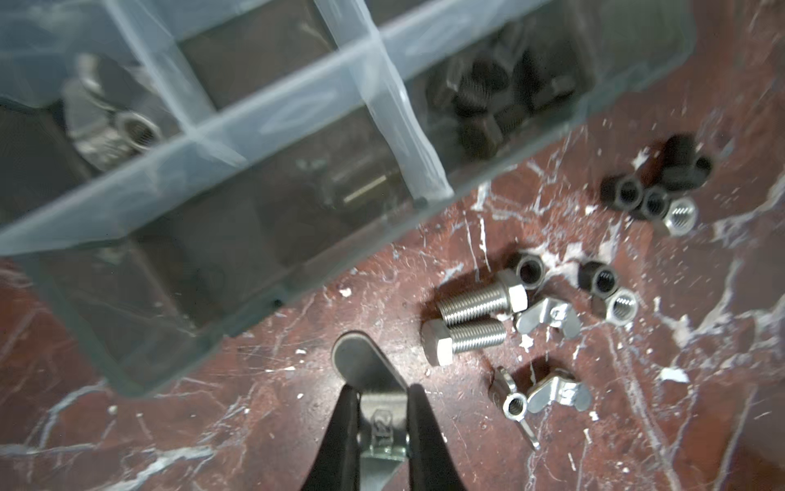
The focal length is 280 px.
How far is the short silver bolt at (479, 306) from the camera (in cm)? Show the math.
Physical size ≈ 4.9 cm
Endpoints: (445, 323), (523, 285)
Size in pixels = sqrt((523 - 445)^2 + (323 - 285)^2) = 87 px
Distance = focal length * physical size / size in pixels = 280 * 4.9 / 87 = 15.8 cm
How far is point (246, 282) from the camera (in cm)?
15.4
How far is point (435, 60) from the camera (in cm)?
15.8
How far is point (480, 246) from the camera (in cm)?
17.8
